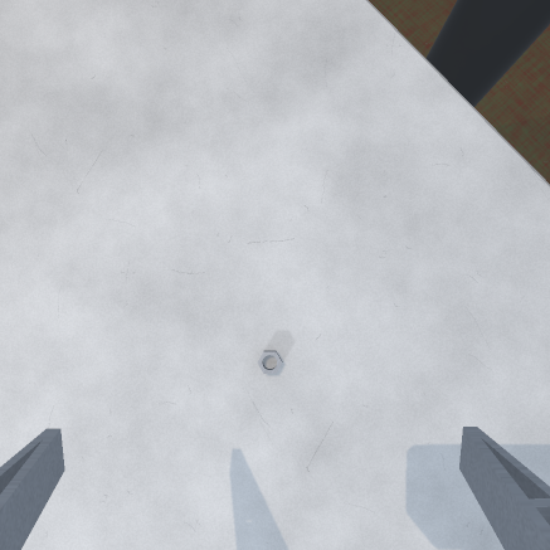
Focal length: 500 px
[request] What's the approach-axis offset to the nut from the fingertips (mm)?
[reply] approximately 103mm
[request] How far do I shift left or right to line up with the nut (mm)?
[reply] right by 4mm
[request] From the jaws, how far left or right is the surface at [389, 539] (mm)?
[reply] right by 55mm
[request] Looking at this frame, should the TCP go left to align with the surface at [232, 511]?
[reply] yes
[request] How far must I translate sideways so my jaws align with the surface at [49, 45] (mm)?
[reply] left by 106mm
